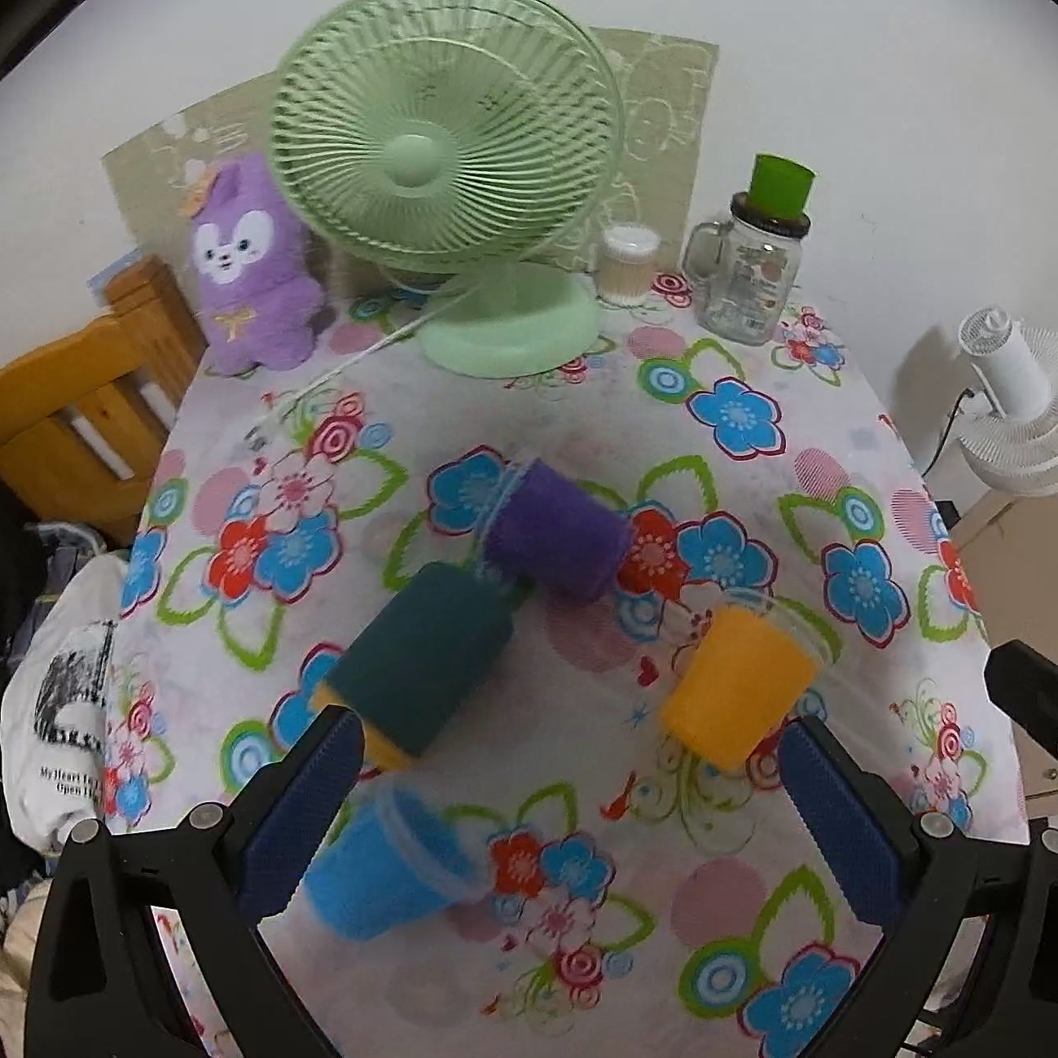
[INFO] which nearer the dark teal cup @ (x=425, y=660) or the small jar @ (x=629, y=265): The dark teal cup
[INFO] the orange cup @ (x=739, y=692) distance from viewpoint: 23 cm
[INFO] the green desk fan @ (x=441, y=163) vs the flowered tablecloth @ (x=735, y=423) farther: The flowered tablecloth
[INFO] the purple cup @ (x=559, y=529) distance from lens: 27 cm
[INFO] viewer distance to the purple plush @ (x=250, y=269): 31 cm
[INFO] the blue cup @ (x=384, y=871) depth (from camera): 18 cm
